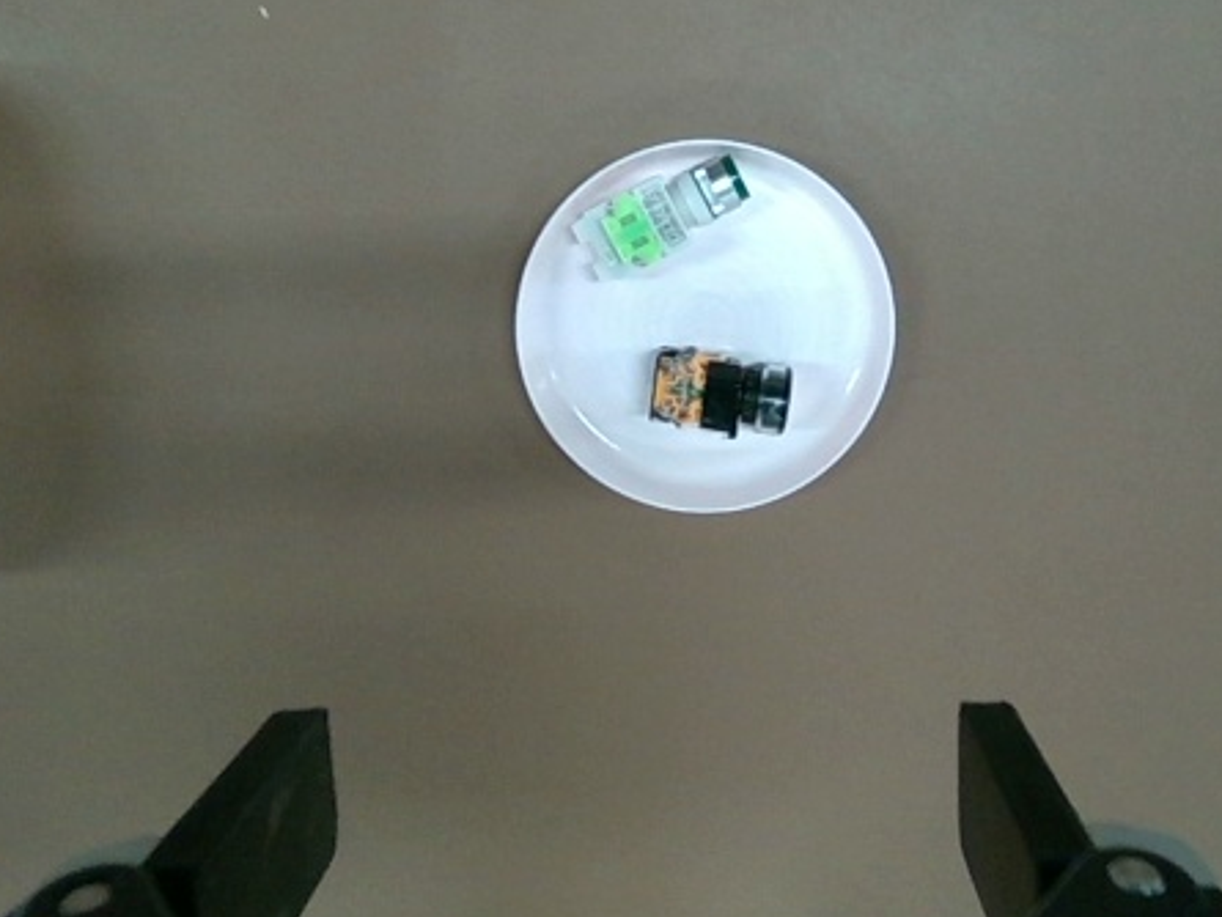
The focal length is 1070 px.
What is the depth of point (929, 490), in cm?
55.0
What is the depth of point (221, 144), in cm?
51.5
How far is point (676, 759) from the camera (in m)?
0.58
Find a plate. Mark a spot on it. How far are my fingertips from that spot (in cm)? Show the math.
Where the fingertips would meet: pixel (644, 726), depth ≈ 16.4 cm
Plate: pixel (784, 281), depth ≈ 52.7 cm
Ahead = object depth - fingertip depth = 52.7 - 16.4 = 36.3 cm
Right of the fingertips ≈ 4.5 cm
Down from the fingertips ≈ -8.8 cm
Total distance = √(ahead² + right² + down²) = √(36.3² + 4.5² + (-8.8)²) = 37.6 cm
